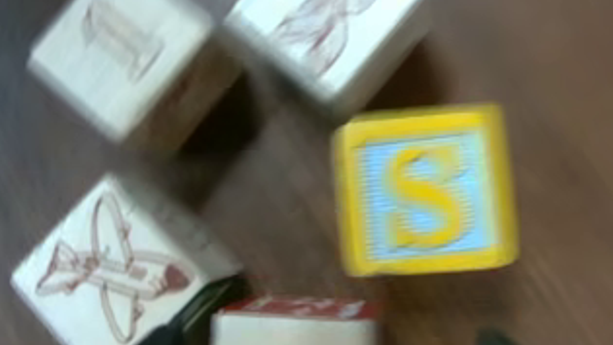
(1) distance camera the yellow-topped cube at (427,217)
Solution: 4.7 inches.
